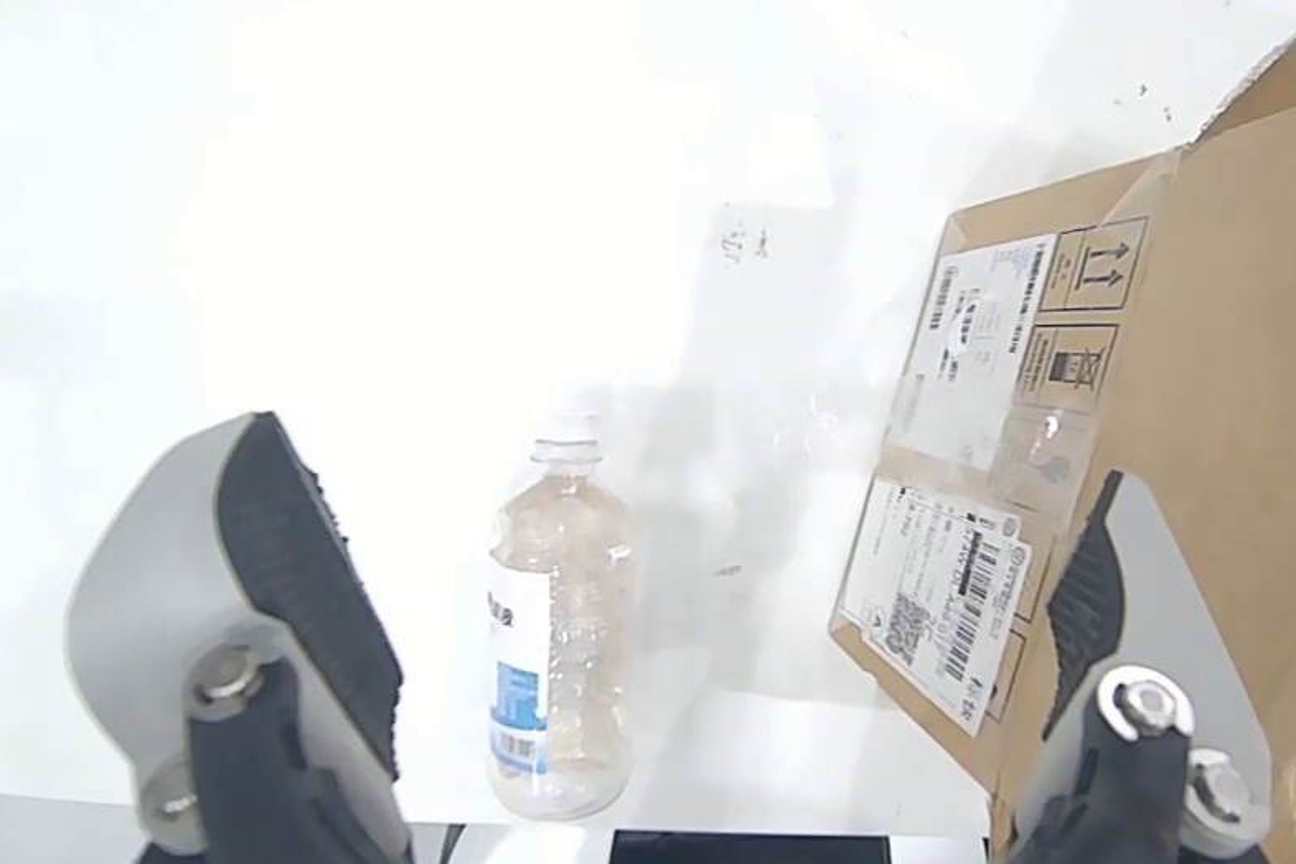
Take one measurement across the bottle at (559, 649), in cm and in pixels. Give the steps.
True size ≈ 18.3 cm
Endpoints: (559, 414), (559, 818)
Size in pixels = 818 − 414 = 404 px
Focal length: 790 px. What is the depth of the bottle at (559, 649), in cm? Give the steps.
Distance from the camera = focal length × true size / size in pixels = 790 × 18.3 / 404 = 35.8 cm
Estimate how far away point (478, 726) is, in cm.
39.1
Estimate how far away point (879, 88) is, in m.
0.396
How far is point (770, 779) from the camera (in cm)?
43.5
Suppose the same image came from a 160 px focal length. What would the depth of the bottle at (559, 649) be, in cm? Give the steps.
Distance from the camera = focal length × true size / size in pixels = 160 × 18.3 / 404 = 7.2 cm
